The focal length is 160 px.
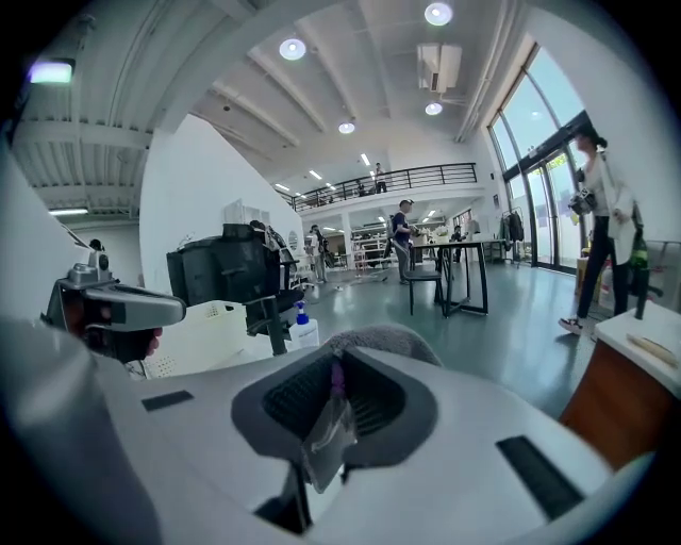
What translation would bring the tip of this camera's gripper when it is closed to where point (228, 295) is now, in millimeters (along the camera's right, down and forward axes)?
(-940, 162, 1060)

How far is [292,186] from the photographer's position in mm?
7391

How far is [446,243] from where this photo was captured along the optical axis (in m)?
1.389

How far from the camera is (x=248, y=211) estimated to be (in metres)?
2.746

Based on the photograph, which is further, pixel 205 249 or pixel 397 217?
pixel 397 217

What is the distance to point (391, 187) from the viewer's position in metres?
5.571

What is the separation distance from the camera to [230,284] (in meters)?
1.167

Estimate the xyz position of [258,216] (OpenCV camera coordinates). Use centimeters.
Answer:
(-174.0, -110.3, 302.2)

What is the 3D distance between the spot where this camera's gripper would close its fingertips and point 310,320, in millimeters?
302

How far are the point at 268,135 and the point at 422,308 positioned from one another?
7769mm

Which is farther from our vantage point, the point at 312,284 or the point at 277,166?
the point at 277,166

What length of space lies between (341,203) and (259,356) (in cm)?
618.6

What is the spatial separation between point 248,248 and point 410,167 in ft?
20.141

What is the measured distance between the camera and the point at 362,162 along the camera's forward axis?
6116 millimetres

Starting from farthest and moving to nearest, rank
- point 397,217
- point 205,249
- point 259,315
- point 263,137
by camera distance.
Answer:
point 263,137
point 397,217
point 205,249
point 259,315

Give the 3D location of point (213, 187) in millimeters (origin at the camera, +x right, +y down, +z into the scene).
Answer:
(-2272, -1448, 2202)

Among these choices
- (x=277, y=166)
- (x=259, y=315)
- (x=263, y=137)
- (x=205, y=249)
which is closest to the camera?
(x=259, y=315)

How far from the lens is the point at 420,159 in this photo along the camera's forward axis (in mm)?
4846

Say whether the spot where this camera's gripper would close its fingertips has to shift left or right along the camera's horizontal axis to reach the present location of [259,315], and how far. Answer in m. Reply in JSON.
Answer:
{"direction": "left", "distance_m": 0.564}

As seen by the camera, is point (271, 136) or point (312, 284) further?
point (271, 136)

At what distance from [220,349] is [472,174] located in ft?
23.483

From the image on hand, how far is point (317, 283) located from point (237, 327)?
149.80 inches

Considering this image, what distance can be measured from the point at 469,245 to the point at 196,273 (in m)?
2.573

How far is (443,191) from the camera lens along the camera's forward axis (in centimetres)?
458.0

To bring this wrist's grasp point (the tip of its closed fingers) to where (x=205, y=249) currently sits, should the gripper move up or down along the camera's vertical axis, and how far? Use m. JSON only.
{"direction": "up", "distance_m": 0.230}

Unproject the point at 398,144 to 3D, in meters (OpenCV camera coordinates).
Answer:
(2.163, -4.784, 5.001)

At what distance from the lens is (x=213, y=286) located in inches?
46.92
